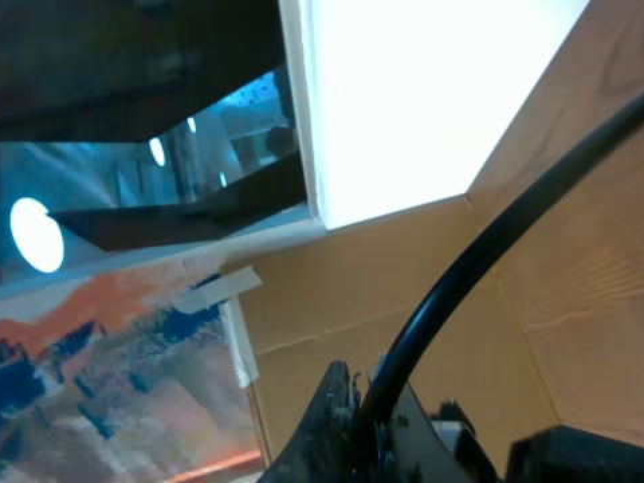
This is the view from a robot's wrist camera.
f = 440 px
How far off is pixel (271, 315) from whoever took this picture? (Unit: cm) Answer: It's roughly 97.0 cm from the lens.
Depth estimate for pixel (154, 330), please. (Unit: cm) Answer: I'd say 97.4 cm.
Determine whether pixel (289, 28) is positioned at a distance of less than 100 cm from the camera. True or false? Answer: True.
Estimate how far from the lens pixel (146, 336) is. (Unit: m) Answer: The depth is 0.971 m.
